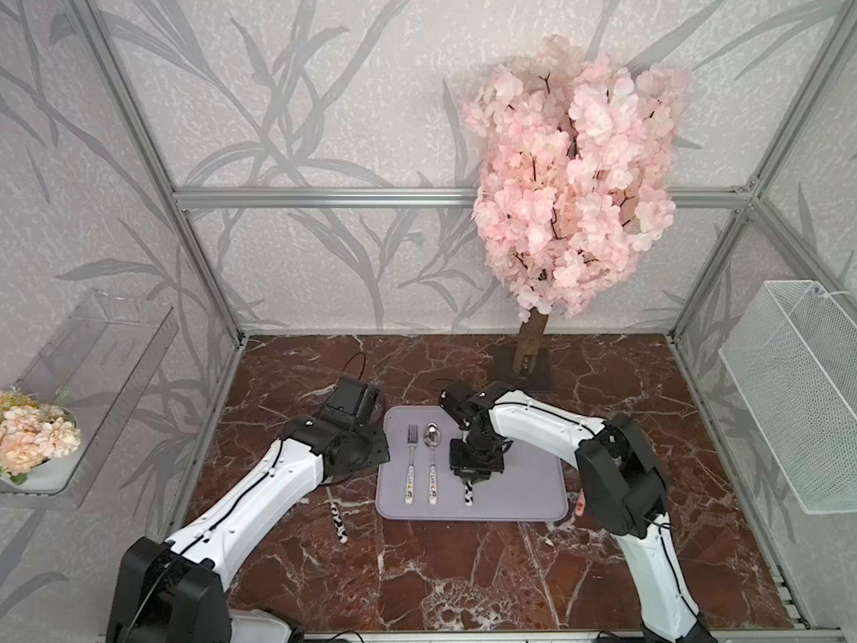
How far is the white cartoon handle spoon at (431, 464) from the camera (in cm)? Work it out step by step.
Endpoints: (431, 423), (431, 506)
Physical size ≈ 17.7 cm
Apparent size = 506 - 423 = 83 px
Focal length ≈ 470 px
Depth = focal length · physical size / apparent size = 470 · 17.7 / 83 = 100.2 cm
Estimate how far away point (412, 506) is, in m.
0.92
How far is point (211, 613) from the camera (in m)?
0.42
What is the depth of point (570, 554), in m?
0.87
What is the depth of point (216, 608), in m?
0.42
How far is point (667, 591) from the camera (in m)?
0.62
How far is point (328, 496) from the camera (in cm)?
94.0
